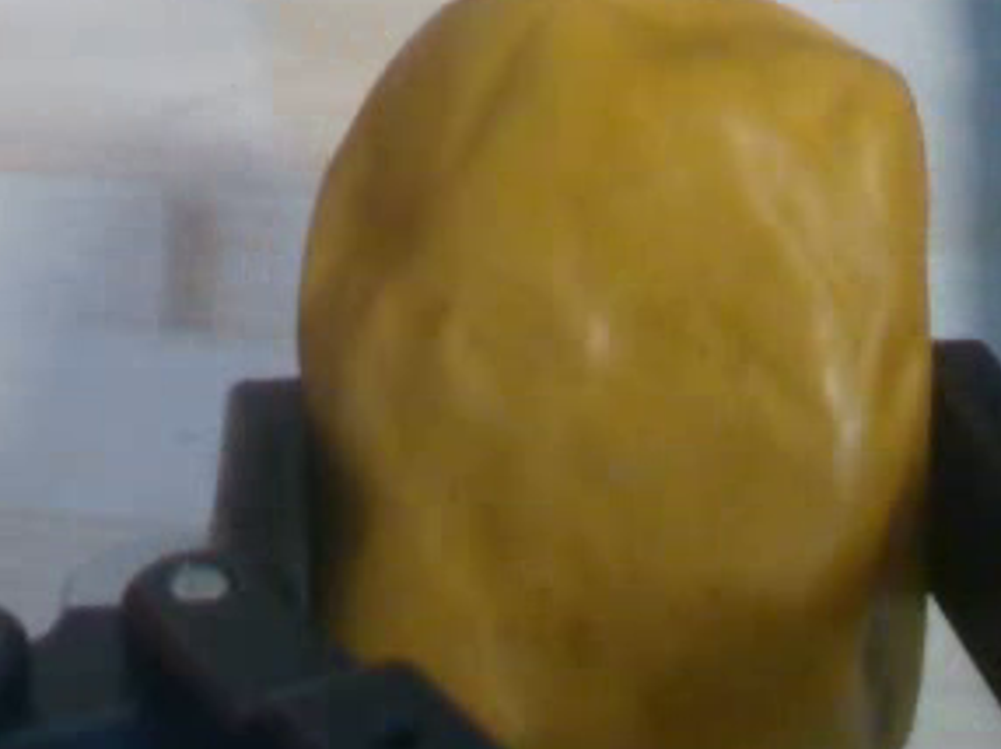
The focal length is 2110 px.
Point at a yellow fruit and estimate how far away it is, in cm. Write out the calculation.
Location: (617, 351)
Edges: (306, 379), (929, 379)
Size in pixels = 929 - 306 = 623 px
Physical size ≈ 4.8 cm
Depth = focal length × physical size / size in pixels = 2110 × 4.8 / 623 = 16.3 cm
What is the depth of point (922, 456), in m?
0.163
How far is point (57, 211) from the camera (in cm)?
30.4
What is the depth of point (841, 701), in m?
0.159
